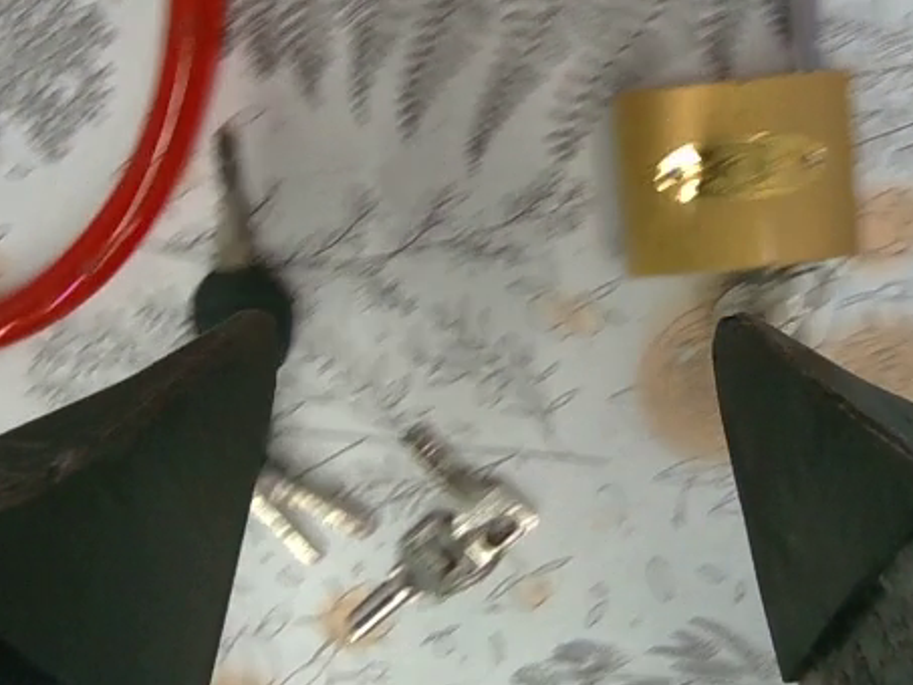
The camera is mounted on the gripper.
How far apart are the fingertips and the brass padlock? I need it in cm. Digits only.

8.5

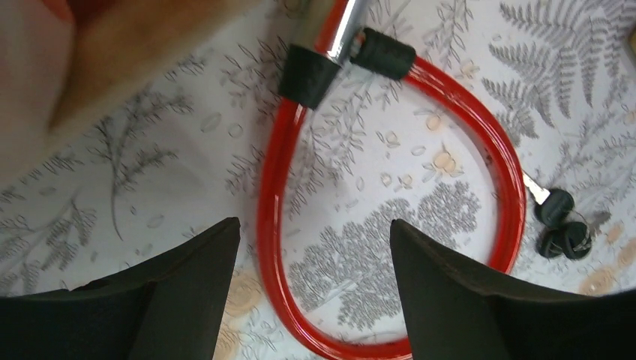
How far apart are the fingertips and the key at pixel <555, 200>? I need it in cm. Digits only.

18.3

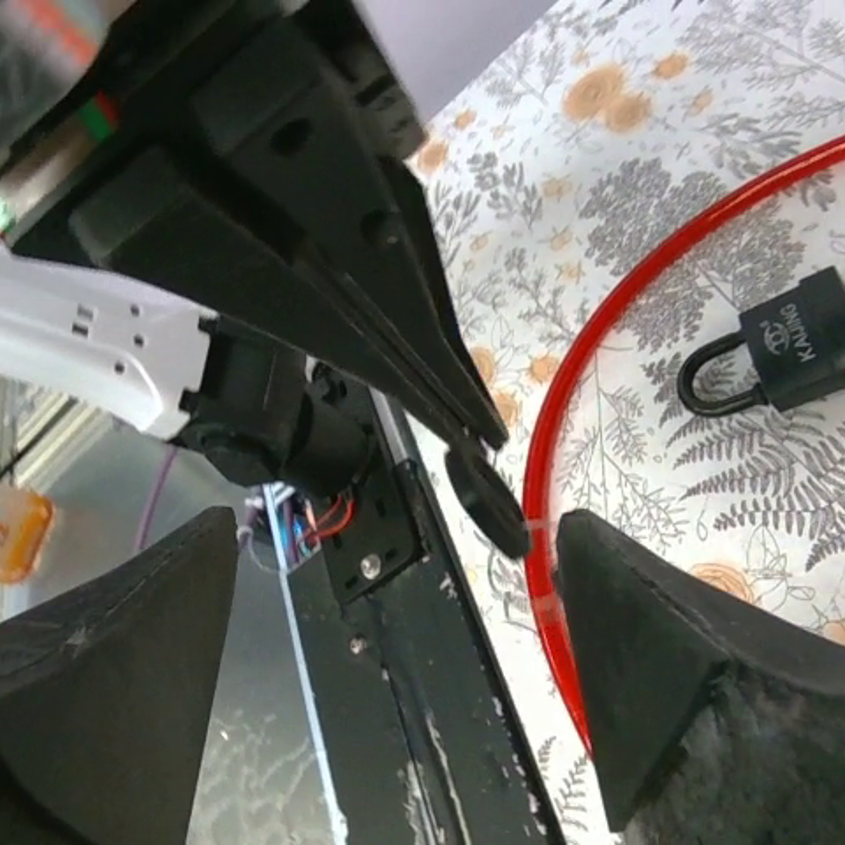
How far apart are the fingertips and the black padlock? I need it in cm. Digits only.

27.3

